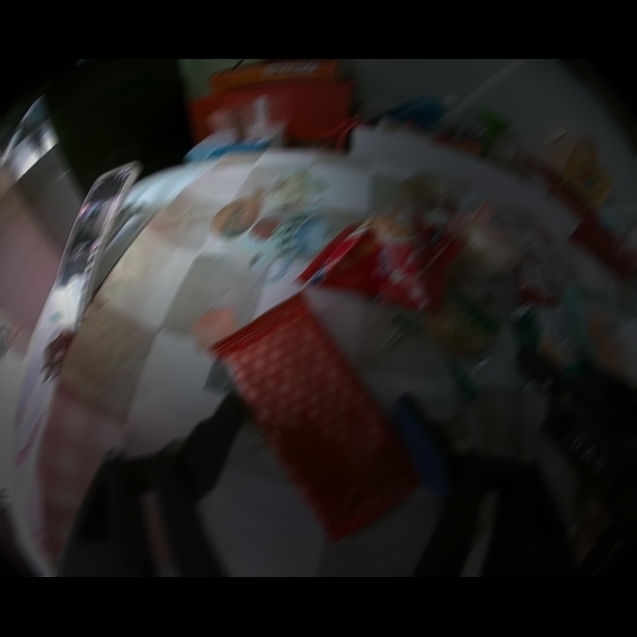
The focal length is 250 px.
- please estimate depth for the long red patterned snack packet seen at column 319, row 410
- Approx. 10.9 cm.
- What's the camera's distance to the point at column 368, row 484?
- Approx. 9.5 cm.
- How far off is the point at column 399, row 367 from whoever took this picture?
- Approx. 12.8 cm.
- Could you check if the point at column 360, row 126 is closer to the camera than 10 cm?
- No.
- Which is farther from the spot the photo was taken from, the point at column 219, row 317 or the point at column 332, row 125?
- The point at column 332, row 125.
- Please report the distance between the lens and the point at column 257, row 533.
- Approx. 9.0 cm.
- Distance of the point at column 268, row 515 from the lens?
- Approx. 9.5 cm.
